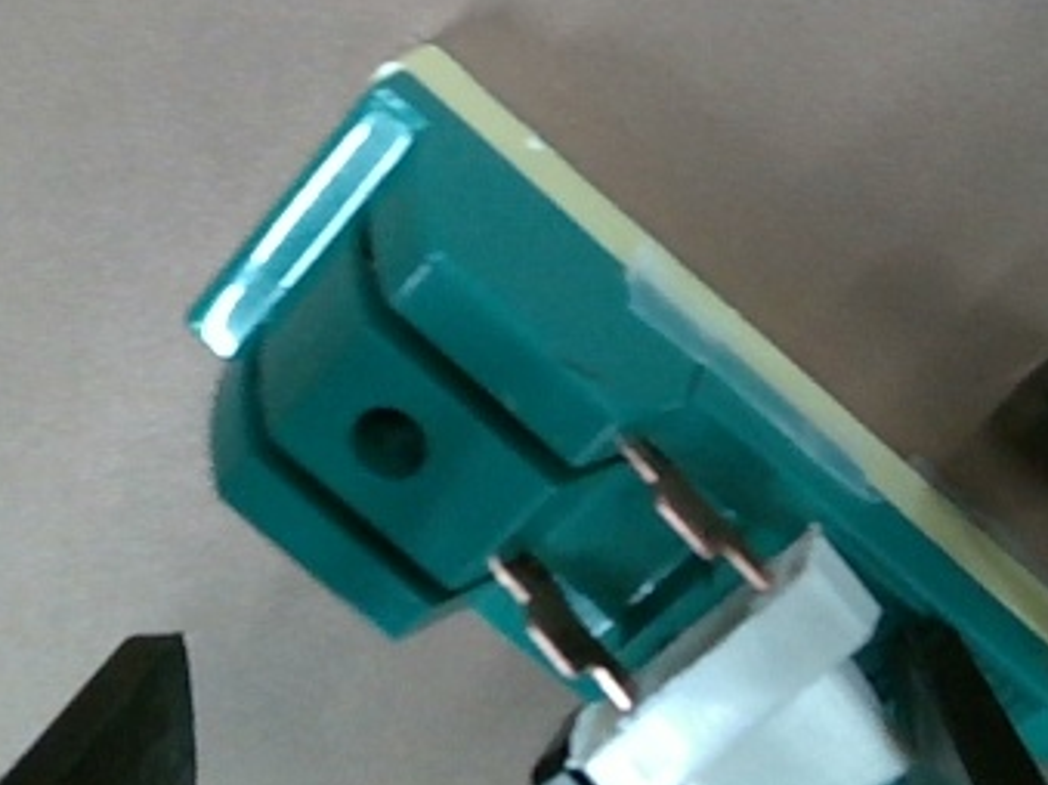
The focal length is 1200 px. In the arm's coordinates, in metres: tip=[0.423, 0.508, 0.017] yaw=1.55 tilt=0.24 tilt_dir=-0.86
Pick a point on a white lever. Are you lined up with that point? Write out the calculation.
White lever: pixel (786, 718)
Where the gripper would land: (573, 573)
Offset right in the image ≈ 0.034 m
Offset up in the image ≈ 0.011 m (measured in the arm's xy plane; from this camera angle, the point appears below the landing spot)
Image right, in the arm's axes = (cos(yaw), sin(yaw)) = (cos(1.55), sin(1.55)) = (0.021, 1.000)
Image up, in the arm's axes = (-sin(yaw), cos(yaw)) = (-1.000, 0.021)
Move = offset right × image right + offset up × image up = 0.034 × (0.021, 1.000) + 0.011 × (-1.000, 0.021) = (-0.010, 0.034) m
Goal = tip + move = (0.423, 0.508) + (-0.010, 0.034) = (0.413, 0.542) m
Distance to move = √((-0.010)² + 0.034²) = 0.035 m
Lined up (within 0.02 m)? 0.035 ≥ 0.02, so no
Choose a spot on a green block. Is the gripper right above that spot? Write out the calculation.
Green block: pixel (465, 366)
Where the gripper would land: (573, 573)
Offset right in the image ≈ -0.001 m
Offset up in the image ≈ 0.053 m
Image right, in the arm's axes = (cos(yaw), sin(yaw)) = (cos(1.55), sin(1.55)) = (0.021, 1.000)
Image up, in the arm's axes = (-sin(yaw), cos(yaw)) = (-1.000, 0.021)
Move = offset right × image right + offset up × image up = -0.001 × (0.021, 1.000) + 0.053 × (-1.000, 0.021) = (-0.053, 0.000) m
Goal = tip + move = (0.423, 0.508) + (-0.053, 0.000) = (0.370, 0.508) m
Distance to move = √((-0.053)² + 0.000²) = 0.053 m
Lined up (within 0.02 m)? 0.053 ≥ 0.02, so no
